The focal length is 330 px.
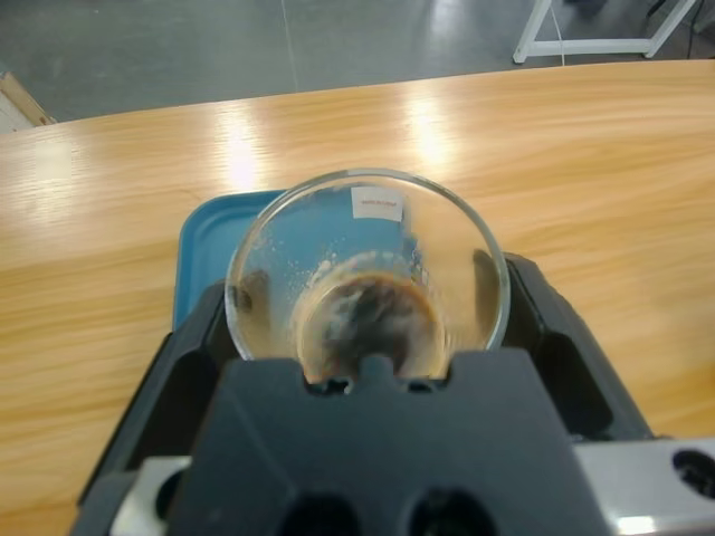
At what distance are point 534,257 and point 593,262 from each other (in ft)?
0.148

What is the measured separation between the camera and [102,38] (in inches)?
60.14

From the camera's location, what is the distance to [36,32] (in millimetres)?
1550

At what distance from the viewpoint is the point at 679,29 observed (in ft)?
5.301

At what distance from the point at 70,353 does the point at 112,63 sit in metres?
1.876

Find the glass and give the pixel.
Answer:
(369, 274)

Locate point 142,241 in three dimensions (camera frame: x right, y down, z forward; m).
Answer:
(-0.171, -0.037, 0.254)

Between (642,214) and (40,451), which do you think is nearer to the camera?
(40,451)

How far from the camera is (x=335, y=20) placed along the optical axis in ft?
5.246

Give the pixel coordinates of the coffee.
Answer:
(374, 318)

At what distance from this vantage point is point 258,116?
1.013 ft

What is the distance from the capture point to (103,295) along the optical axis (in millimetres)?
236

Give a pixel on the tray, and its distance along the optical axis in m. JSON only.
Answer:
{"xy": [207, 239], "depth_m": 0.256}

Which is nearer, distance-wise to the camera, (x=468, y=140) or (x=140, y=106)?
(x=468, y=140)

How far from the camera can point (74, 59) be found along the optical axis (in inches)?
57.60

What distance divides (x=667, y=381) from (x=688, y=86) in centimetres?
33.8

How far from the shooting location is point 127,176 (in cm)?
27.8

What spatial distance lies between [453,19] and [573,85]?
5.688 feet

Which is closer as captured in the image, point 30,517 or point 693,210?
point 30,517

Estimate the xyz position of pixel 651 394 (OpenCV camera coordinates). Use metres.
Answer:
(0.187, 0.068, 0.213)
